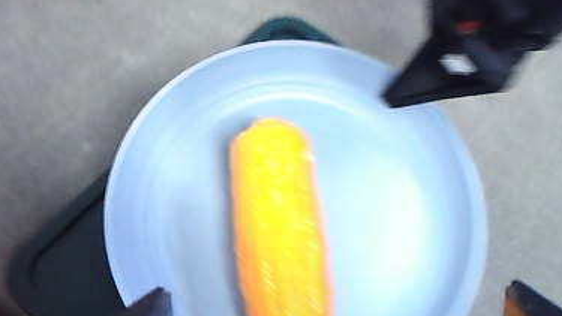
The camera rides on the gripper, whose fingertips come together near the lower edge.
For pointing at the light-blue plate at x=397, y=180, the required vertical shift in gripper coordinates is down.
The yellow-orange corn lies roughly 22.2 centimetres from the fingertips.
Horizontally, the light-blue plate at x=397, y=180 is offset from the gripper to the right.
